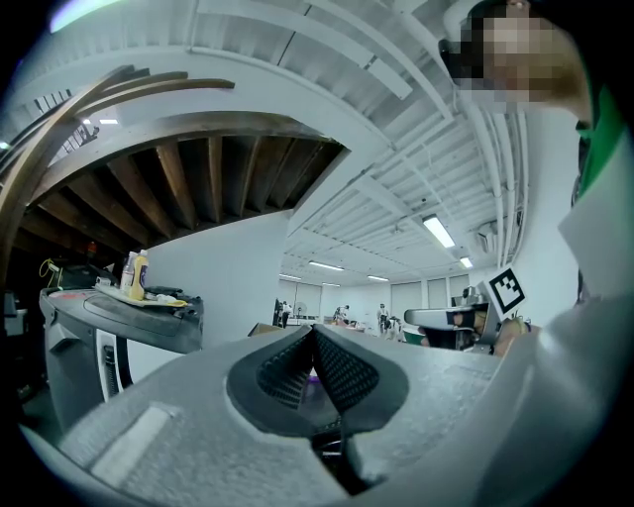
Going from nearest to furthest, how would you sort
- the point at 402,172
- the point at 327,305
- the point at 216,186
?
1. the point at 216,186
2. the point at 402,172
3. the point at 327,305

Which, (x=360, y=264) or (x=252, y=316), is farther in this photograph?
(x=360, y=264)

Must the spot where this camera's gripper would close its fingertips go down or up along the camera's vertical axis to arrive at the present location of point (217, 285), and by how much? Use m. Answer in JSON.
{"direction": "down", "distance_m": 0.344}

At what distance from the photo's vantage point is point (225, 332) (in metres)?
1.386

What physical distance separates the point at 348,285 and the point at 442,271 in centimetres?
352.7

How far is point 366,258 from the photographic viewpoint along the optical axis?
4034 millimetres

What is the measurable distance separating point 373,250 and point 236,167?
3362 millimetres

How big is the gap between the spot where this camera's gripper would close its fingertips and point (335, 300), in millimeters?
6189

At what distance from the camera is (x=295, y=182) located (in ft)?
4.980

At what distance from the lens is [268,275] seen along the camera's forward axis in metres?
1.835

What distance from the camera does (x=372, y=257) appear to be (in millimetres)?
3933

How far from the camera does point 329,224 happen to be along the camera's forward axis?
272.3 cm

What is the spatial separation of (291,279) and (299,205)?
3838 mm

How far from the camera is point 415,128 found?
798 millimetres

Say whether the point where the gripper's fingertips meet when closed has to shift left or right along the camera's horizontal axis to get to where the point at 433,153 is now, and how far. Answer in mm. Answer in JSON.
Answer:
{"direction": "right", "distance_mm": 1194}

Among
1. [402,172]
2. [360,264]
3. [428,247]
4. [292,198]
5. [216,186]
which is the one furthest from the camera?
[360,264]

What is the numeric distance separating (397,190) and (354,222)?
95.7 cm

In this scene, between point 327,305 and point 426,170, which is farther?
point 327,305

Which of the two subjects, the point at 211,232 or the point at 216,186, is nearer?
the point at 216,186

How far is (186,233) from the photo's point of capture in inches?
54.26

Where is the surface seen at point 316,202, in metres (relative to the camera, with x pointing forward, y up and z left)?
(1.778, 0.583, -0.038)

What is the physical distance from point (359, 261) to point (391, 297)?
244.8 cm

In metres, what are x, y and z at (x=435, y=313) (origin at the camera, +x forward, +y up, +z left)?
(0.171, -0.092, -0.176)

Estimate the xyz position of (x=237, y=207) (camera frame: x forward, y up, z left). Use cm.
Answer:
(150.8, 46.9, 83.6)

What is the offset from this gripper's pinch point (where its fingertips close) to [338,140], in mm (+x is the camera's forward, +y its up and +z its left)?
(875, 896, -183)

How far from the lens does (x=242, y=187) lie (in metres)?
1.200

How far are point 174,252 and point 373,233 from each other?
306.4 centimetres
